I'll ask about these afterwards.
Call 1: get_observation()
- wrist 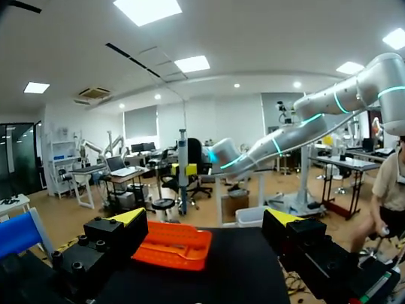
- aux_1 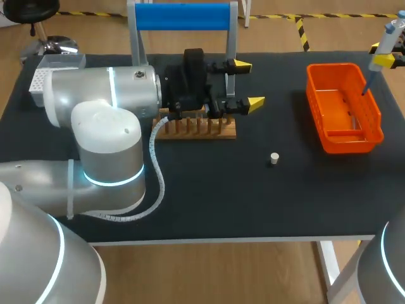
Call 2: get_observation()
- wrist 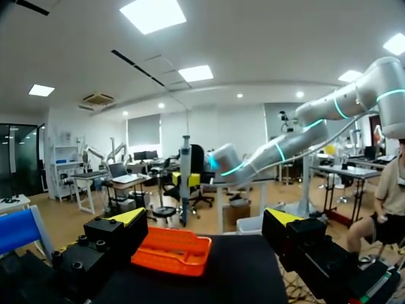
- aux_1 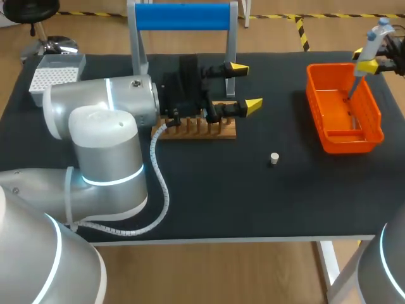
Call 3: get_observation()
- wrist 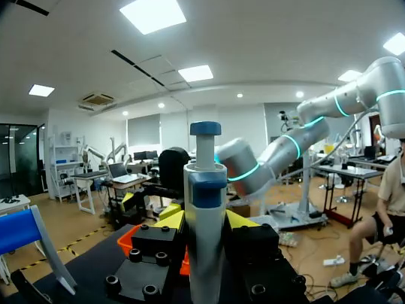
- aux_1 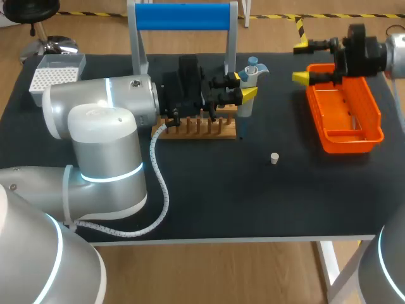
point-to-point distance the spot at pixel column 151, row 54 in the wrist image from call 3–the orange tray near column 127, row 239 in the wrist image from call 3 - 2.48 m
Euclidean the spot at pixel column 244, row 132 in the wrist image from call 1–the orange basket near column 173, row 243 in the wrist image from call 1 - 4.78 m
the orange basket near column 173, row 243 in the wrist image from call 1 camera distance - 0.52 m
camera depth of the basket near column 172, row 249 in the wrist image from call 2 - 0.51 m
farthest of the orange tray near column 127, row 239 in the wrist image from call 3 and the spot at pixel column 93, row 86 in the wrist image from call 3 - The spot at pixel column 93, row 86 in the wrist image from call 3
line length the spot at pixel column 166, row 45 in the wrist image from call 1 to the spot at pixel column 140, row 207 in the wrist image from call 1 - 2.68 m
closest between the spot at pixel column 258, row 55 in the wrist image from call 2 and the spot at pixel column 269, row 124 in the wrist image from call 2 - The spot at pixel column 258, row 55 in the wrist image from call 2
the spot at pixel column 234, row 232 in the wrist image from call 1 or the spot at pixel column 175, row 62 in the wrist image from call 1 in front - The spot at pixel column 234, row 232 in the wrist image from call 1
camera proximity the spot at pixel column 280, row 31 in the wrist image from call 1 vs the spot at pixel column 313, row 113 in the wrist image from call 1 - The spot at pixel column 313, row 113 in the wrist image from call 1
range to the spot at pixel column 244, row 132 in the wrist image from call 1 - 4.96 m
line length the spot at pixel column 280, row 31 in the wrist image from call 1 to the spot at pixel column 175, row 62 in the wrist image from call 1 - 1.91 m
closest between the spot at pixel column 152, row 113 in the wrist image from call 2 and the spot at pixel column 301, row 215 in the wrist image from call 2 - The spot at pixel column 301, row 215 in the wrist image from call 2
